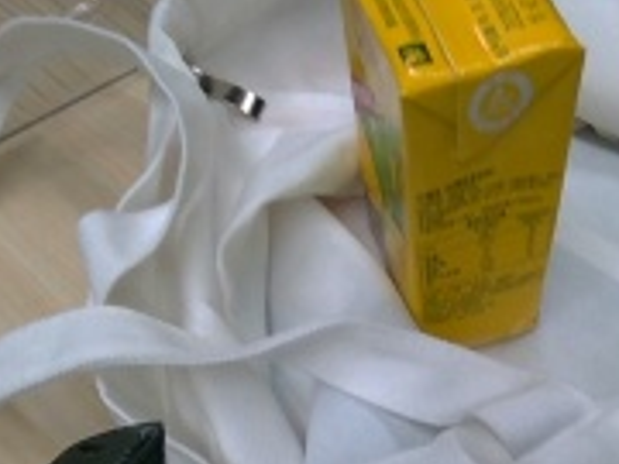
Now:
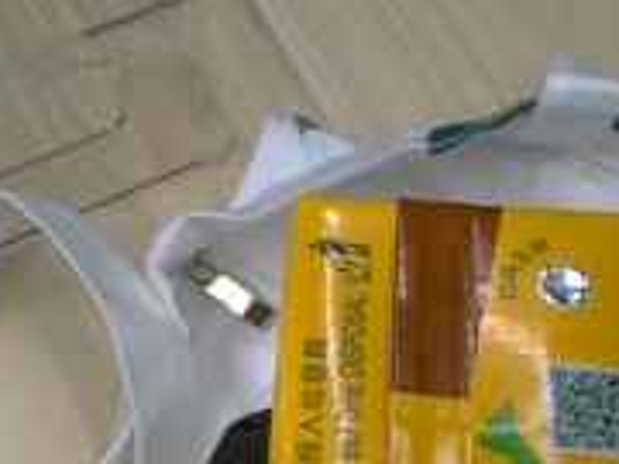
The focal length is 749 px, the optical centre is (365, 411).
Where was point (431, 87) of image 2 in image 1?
out of view
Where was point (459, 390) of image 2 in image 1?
out of view
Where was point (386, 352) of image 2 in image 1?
out of view
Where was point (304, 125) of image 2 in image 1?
out of view
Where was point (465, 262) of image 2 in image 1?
out of view
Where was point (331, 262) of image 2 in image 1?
out of view
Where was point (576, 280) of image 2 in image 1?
out of view
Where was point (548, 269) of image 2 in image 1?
out of view
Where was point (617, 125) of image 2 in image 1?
out of view
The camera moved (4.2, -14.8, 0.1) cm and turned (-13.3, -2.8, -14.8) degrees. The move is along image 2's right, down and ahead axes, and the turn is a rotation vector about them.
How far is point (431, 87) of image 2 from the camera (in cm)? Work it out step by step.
Same point in image 1: out of view, so can't triangulate
Depth ~ 29.6 cm
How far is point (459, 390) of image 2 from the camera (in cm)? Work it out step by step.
Same point in image 1: out of view, so can't triangulate
Depth ~ 8.0 cm
